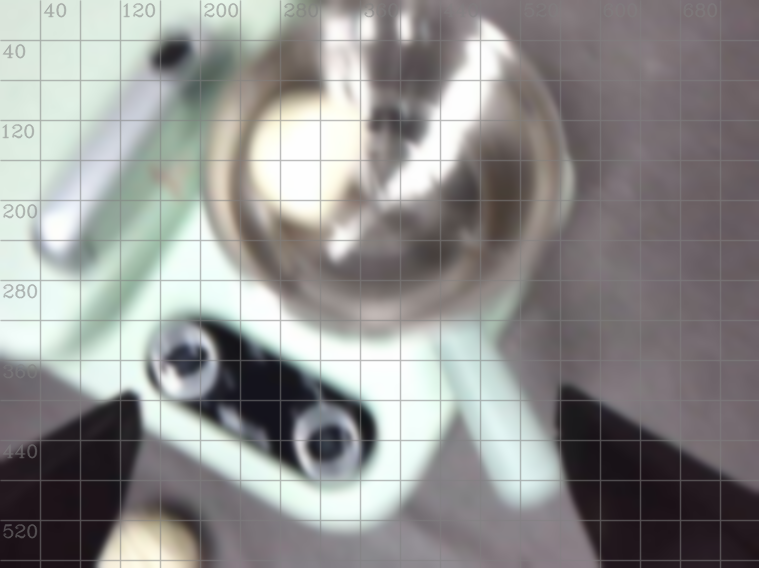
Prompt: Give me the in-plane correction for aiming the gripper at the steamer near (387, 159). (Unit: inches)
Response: right 0.7, up 0.1

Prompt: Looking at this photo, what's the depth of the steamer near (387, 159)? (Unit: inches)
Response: 12.3

